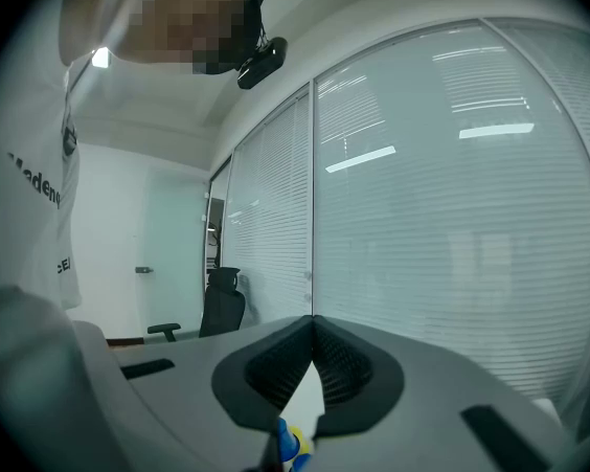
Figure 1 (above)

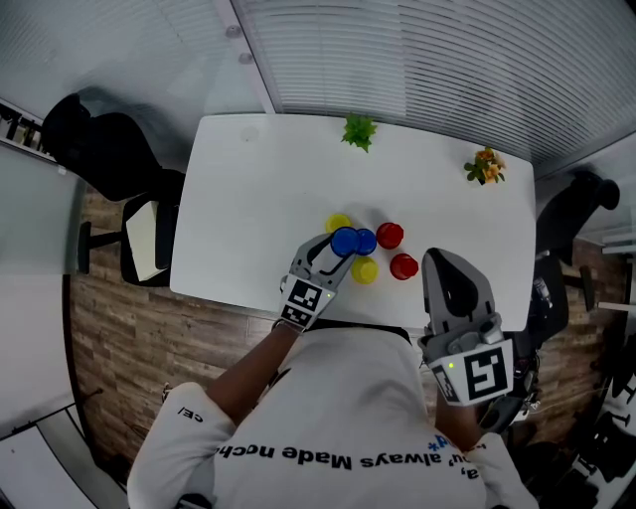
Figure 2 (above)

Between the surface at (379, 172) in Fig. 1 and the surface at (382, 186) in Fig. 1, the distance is two inches.
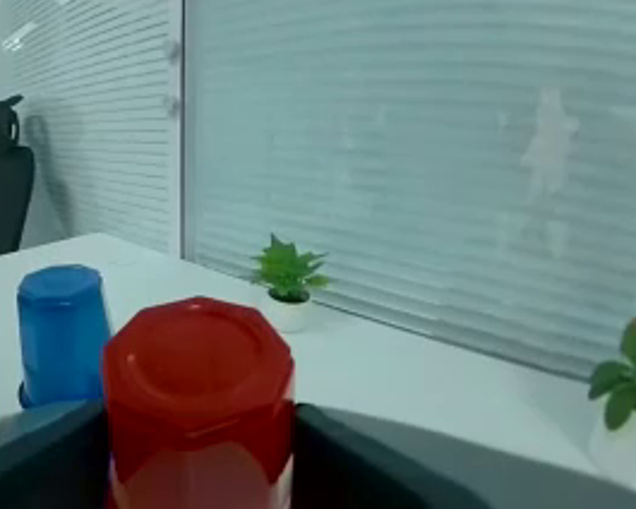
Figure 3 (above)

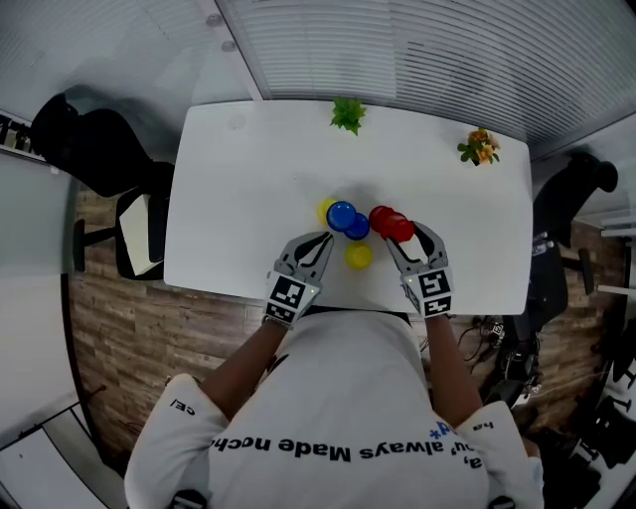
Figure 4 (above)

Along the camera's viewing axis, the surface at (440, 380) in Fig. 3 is fifteen inches out.
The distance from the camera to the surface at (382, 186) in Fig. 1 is nineteen inches.
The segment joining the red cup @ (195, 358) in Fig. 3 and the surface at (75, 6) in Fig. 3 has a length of thirty-eight inches.
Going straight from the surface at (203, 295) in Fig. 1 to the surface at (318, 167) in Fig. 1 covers eighty-eight inches.
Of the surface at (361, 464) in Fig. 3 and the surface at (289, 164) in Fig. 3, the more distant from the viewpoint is the surface at (289, 164) in Fig. 3.
